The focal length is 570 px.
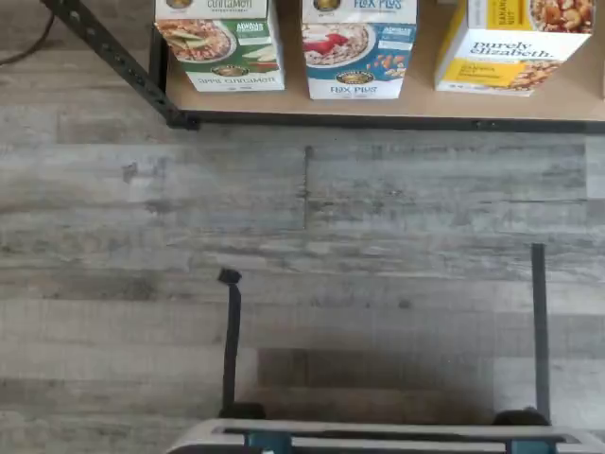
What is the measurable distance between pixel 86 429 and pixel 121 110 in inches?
19.72

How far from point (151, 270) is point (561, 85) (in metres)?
0.659

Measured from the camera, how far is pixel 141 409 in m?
0.878

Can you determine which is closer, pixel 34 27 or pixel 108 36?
pixel 108 36

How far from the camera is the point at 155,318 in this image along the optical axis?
2.911 ft

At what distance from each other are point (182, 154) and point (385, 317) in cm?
40.6

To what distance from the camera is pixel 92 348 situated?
890 mm

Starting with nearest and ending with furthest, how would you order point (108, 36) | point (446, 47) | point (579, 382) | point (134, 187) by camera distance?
point (108, 36)
point (446, 47)
point (579, 382)
point (134, 187)

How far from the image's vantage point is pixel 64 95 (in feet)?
3.037

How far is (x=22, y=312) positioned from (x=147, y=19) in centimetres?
50.7

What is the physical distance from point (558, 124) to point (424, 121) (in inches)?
7.41

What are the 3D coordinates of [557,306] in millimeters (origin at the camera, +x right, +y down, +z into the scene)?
(364, 102, 846)

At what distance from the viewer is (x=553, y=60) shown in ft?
2.201

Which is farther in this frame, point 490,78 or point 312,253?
point 312,253

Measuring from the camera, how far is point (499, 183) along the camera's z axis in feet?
2.841

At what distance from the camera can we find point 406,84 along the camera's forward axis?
0.811m

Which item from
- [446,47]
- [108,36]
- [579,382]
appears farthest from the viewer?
[579,382]

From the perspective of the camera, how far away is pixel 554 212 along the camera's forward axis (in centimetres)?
85.7

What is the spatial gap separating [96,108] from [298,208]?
1.193 feet

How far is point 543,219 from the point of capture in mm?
857

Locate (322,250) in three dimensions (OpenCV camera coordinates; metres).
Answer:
(0.019, 0.020, 0.875)

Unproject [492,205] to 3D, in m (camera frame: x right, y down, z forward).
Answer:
(0.274, -0.048, 0.864)

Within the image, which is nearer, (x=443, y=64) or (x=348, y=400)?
(x=443, y=64)
